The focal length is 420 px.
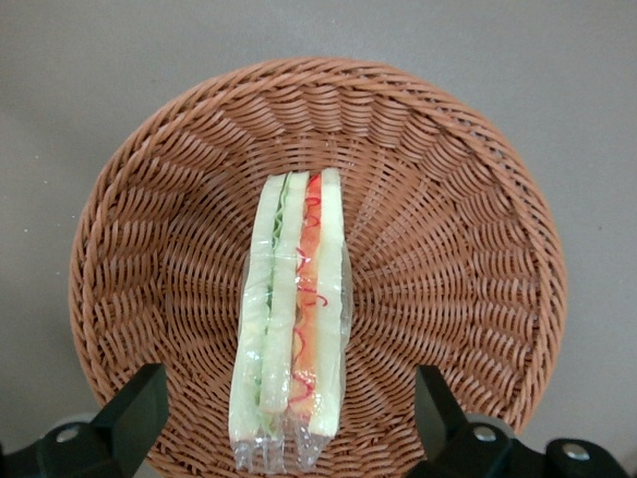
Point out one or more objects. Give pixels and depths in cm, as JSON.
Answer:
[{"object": "basket", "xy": [465, 230], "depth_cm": 28.6}]

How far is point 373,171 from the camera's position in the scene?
0.275 meters

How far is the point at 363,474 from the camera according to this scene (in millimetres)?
293

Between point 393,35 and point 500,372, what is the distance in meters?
0.228

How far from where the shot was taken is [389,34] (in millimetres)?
271

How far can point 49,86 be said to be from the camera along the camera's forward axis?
0.925 feet

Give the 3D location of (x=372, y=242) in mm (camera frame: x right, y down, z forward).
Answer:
(37, 3, 286)

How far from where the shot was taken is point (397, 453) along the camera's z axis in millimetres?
293

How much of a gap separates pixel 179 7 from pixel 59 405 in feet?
0.995

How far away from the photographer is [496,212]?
249 millimetres

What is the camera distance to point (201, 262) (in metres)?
0.291

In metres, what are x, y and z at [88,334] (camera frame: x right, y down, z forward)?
(-0.139, 0.058, 0.257)

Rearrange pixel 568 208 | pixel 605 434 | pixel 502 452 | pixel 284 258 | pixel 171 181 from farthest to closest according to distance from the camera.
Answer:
1. pixel 605 434
2. pixel 568 208
3. pixel 171 181
4. pixel 284 258
5. pixel 502 452

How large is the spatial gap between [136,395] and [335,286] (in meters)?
0.109

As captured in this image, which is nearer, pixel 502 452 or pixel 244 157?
pixel 502 452

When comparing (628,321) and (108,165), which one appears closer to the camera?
(108,165)

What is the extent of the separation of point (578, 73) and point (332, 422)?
0.267 metres

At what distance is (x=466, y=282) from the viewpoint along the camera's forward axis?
28.8 centimetres
